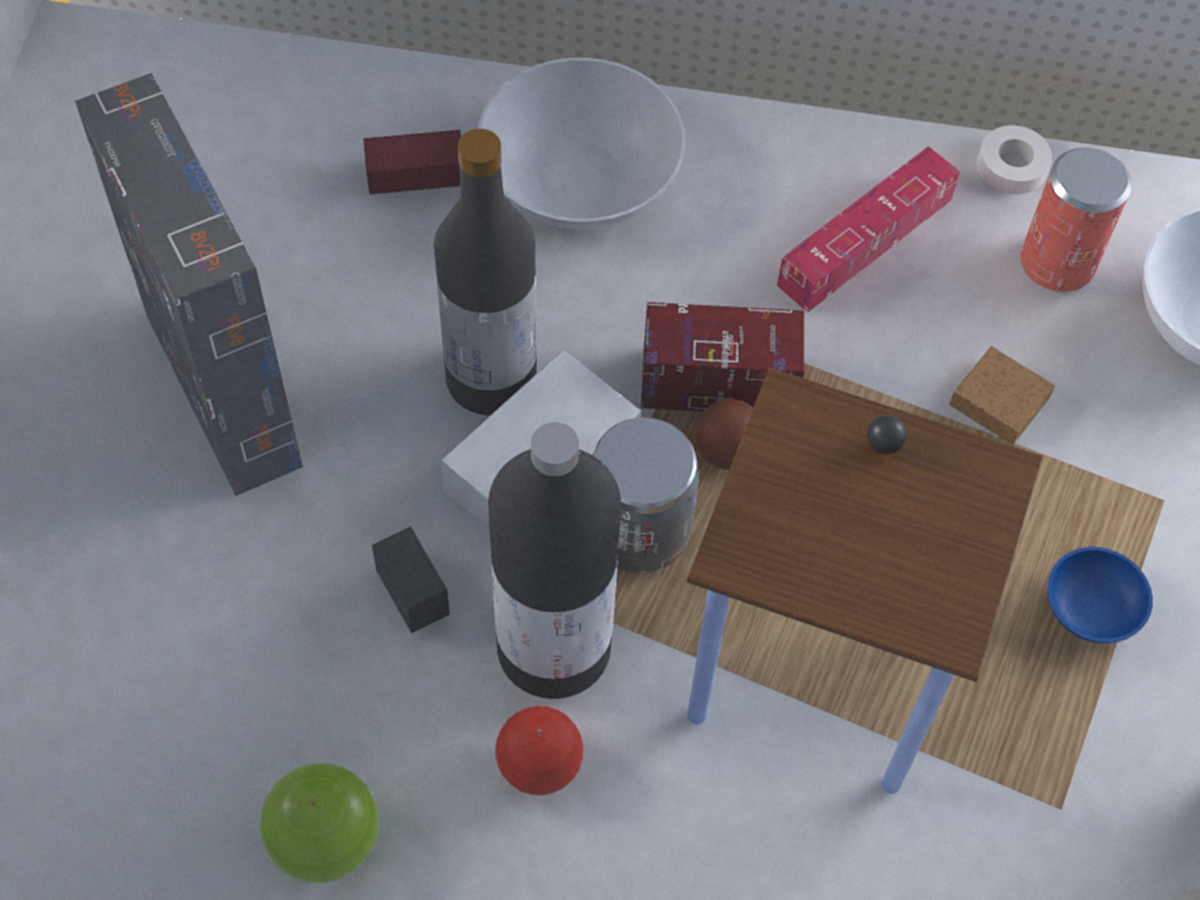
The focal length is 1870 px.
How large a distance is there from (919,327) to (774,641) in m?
0.323

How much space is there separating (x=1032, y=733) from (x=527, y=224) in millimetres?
538

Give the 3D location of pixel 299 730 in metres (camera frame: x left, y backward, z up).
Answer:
(0.224, -1.394, -0.209)

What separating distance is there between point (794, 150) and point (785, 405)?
1.632ft

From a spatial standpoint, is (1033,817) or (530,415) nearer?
(1033,817)

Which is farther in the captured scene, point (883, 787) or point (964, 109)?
point (964, 109)

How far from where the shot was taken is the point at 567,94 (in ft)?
5.475

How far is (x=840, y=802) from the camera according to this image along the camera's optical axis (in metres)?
1.376

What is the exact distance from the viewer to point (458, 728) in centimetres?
139.8

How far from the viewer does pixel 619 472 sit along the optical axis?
4.537 ft

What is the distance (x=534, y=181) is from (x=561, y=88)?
90 mm

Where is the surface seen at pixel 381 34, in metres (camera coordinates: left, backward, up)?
(0.215, -1.838, 0.409)

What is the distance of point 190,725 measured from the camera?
139.4 centimetres

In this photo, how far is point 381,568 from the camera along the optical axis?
1.427 metres

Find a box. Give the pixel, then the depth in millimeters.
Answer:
(867, 229), 1584 millimeters

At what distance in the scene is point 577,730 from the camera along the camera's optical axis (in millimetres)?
1354

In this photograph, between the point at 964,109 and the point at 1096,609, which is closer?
the point at 1096,609

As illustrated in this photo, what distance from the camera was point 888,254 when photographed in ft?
5.330
